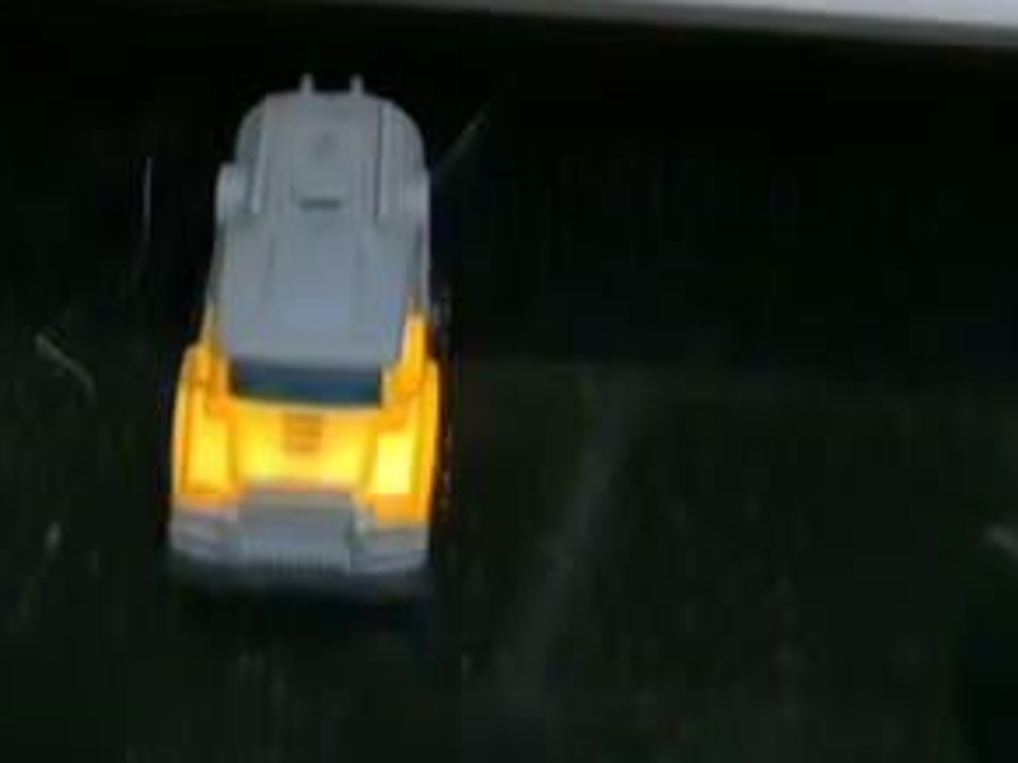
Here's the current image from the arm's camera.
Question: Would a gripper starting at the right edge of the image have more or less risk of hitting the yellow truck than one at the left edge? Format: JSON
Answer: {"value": "less"}

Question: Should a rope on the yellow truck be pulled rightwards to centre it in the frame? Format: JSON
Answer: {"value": "yes"}

